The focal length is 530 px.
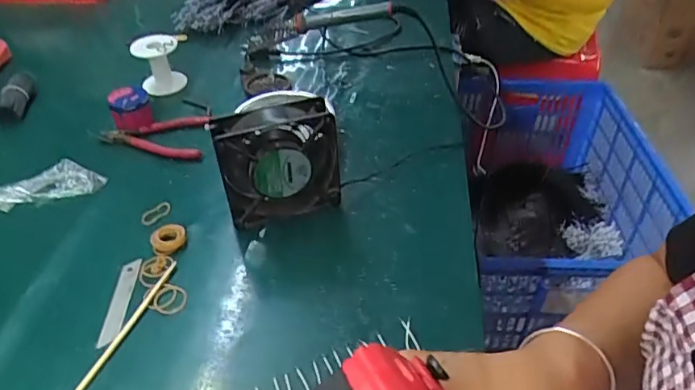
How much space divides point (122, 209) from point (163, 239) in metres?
0.088

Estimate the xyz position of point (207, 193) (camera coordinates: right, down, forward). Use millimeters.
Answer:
(-158, -1, 597)

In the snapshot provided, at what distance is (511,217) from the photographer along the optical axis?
4.754 ft

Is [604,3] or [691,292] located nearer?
[691,292]

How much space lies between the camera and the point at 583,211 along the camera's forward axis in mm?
1307

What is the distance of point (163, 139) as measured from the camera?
681mm

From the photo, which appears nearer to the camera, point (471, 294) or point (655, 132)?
point (471, 294)

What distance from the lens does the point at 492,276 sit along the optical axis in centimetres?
92.1

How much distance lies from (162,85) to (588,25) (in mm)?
956

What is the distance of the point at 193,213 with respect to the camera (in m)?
0.585

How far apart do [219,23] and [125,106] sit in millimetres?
272

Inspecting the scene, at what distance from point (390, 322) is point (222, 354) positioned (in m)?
0.148

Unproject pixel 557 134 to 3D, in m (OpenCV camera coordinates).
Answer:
(0.555, -0.161, 1.400)

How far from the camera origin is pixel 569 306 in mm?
975

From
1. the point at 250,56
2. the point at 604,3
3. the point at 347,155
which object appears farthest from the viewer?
the point at 604,3

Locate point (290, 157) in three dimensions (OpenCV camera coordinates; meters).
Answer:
(-0.057, -0.037, 0.530)

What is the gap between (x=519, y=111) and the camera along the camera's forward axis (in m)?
1.291

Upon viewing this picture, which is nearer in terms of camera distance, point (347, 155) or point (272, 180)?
point (272, 180)

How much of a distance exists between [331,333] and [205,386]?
0.113 m

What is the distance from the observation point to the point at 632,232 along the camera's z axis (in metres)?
1.150

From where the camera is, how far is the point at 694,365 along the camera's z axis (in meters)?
0.250

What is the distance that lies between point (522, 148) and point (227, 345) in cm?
110.7

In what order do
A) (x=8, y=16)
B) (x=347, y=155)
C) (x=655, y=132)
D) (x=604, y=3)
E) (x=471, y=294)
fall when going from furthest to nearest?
(x=655, y=132) → (x=604, y=3) → (x=8, y=16) → (x=347, y=155) → (x=471, y=294)
